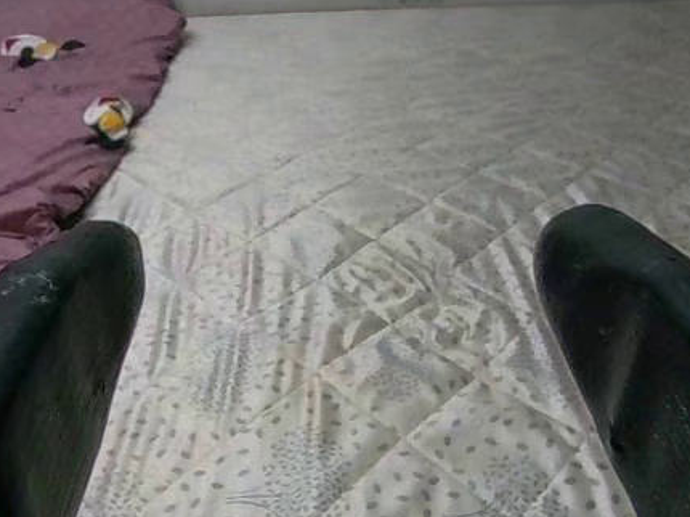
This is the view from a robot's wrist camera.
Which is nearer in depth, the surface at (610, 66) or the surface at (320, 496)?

The surface at (320, 496)

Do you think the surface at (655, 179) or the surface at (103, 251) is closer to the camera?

The surface at (103, 251)

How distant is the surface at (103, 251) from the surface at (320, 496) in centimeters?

42.2 cm

